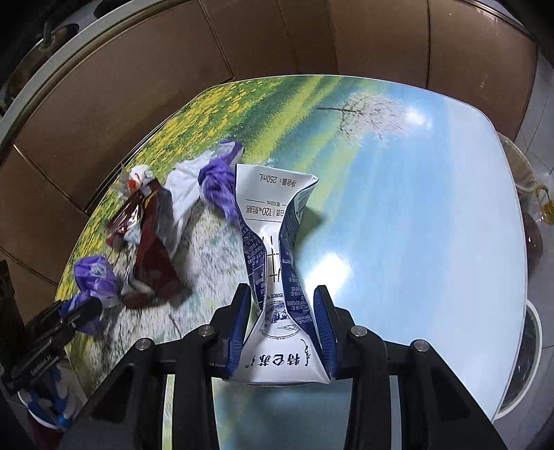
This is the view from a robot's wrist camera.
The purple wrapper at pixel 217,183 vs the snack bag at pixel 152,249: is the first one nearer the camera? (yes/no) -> No.
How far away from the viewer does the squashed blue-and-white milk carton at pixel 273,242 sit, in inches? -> Approximately 4.5 in.
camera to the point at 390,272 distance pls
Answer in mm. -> Approximately 125 mm.
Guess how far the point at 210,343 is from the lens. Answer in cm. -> Approximately 7.1 cm.
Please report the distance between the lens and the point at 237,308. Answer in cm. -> Approximately 9.4 cm.
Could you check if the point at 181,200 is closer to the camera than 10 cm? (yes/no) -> No.
